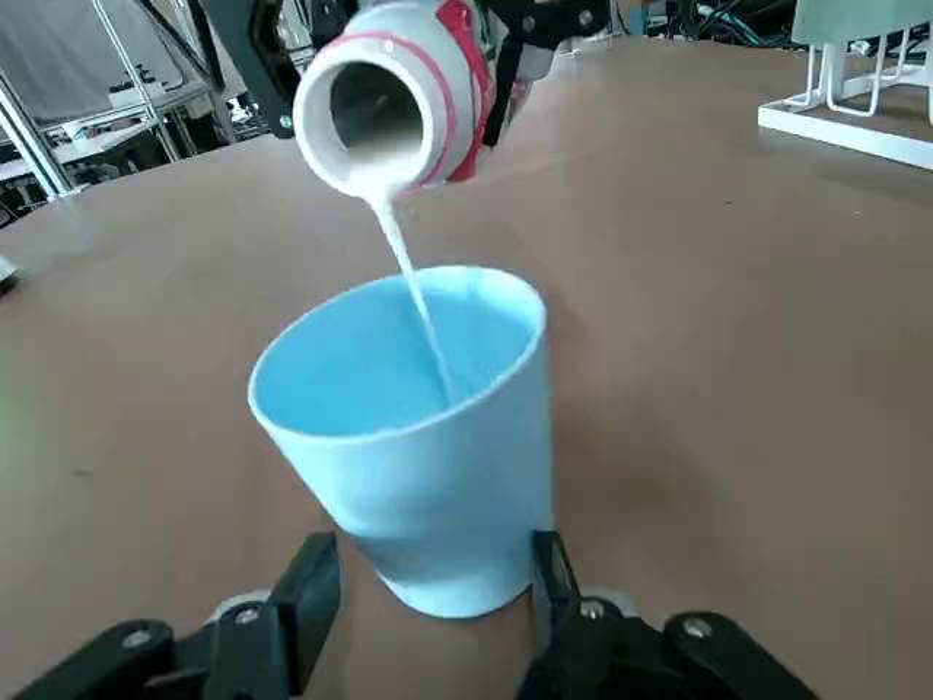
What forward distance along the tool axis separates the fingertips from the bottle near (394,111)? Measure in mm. 8
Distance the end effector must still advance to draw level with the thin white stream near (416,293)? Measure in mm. 17
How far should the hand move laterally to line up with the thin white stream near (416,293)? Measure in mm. left 7
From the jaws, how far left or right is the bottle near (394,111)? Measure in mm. left 11
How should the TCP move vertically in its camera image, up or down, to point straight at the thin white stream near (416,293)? up
